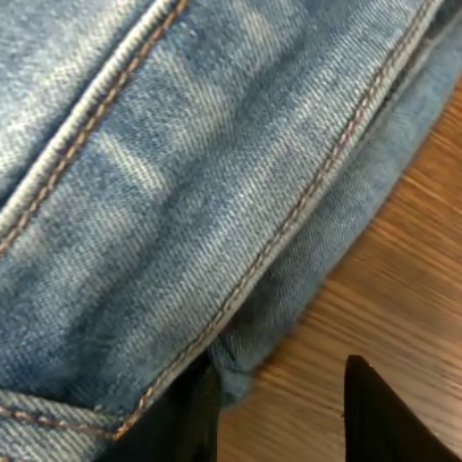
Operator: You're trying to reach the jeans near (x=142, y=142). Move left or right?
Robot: Left
